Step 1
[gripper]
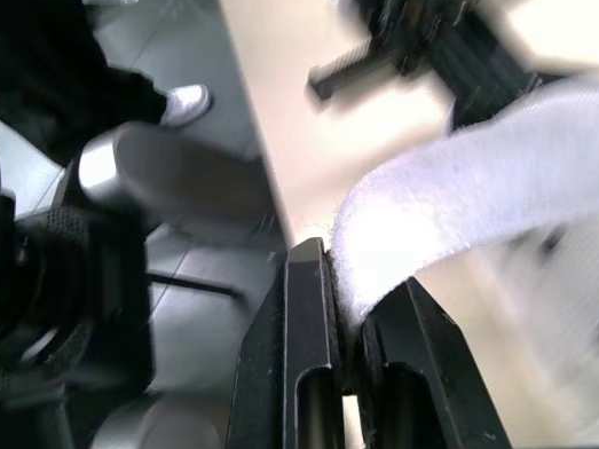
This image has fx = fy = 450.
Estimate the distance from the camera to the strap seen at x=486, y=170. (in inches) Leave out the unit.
2.7
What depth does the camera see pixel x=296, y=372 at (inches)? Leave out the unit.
2.4
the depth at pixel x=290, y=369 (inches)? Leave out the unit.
2.5
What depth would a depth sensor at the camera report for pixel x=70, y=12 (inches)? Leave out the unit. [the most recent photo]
31.2
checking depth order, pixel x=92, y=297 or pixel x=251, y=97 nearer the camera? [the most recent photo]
pixel x=251, y=97
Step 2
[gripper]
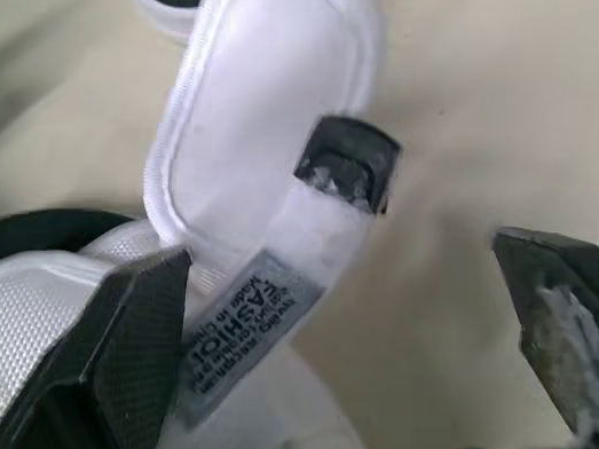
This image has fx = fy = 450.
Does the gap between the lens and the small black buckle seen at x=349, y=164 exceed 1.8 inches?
yes
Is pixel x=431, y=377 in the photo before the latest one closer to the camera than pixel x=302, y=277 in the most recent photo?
yes
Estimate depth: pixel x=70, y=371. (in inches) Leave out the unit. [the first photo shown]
10.9
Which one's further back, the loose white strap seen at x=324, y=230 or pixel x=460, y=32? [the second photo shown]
pixel x=460, y=32
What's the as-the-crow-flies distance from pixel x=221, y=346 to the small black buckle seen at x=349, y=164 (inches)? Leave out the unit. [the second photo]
1.7
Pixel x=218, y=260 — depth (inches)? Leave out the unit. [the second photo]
4.4
